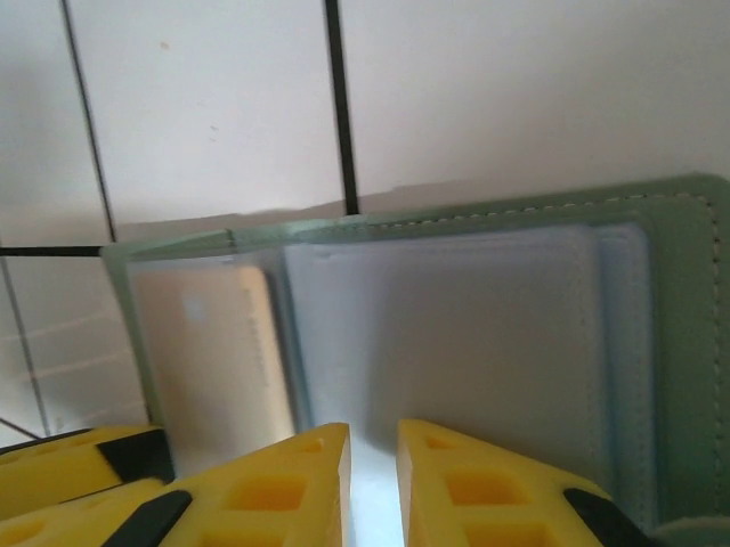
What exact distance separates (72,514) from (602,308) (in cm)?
11.8

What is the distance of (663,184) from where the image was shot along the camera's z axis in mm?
66

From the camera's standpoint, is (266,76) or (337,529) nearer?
(337,529)

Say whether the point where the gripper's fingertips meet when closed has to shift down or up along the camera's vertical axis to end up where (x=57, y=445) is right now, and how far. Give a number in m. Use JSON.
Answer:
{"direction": "down", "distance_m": 0.021}

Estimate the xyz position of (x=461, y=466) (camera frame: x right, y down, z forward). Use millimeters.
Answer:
(15, 30, 70)

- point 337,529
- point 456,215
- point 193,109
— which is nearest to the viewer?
point 337,529

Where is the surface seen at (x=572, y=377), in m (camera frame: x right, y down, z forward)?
(0.033, 0.016, 0.071)

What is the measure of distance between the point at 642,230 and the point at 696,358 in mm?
22

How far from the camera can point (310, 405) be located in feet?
0.35

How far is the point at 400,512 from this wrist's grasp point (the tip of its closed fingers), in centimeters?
1.8

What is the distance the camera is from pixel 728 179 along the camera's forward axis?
0.206 ft

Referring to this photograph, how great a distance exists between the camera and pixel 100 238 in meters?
0.16

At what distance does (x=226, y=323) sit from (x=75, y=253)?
9.5cm

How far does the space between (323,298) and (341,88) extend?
4.3cm

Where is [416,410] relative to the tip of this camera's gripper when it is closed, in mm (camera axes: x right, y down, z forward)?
(8, -8, -5)

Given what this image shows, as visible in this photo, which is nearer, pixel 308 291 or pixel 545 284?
pixel 545 284

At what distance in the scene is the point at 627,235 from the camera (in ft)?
0.21

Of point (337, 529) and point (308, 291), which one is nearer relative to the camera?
point (337, 529)

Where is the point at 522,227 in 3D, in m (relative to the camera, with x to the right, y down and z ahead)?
(0.026, -0.008, 0.073)

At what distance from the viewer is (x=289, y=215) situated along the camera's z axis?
108mm

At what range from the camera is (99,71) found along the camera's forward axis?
135mm

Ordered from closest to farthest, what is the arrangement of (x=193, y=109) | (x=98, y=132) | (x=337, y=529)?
(x=337, y=529) → (x=193, y=109) → (x=98, y=132)

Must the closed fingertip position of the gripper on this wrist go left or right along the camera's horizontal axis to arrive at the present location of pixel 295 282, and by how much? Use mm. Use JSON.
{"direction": "left", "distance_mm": 17}

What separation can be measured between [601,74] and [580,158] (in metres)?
0.01

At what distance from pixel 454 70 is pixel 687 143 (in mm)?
38

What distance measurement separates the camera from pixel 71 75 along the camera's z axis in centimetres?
14.4

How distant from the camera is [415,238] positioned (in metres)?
0.08
